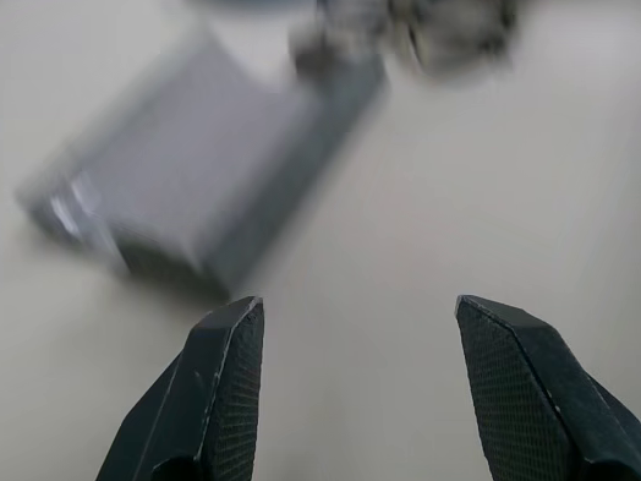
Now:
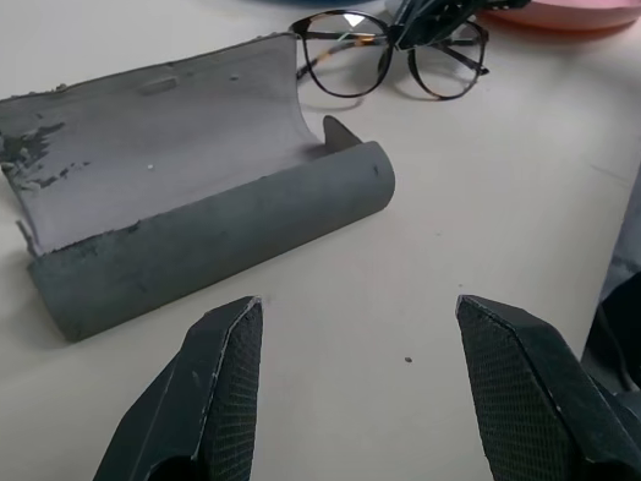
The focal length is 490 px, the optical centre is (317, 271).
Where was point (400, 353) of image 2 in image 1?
hidden
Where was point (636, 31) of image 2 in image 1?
out of view
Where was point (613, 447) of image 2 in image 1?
on the gripper
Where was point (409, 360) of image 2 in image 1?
hidden
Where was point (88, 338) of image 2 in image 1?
hidden
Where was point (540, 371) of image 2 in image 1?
on the gripper
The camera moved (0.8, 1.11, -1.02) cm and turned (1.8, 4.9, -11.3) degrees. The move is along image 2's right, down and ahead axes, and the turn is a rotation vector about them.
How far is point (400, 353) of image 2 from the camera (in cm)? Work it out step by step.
Same point in image 1: hidden, so can't triangulate
Depth by eye ≈ 18.2 cm
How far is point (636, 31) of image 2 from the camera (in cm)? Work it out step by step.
Same point in image 1: out of view, so can't triangulate
Depth by eye ≈ 37.3 cm
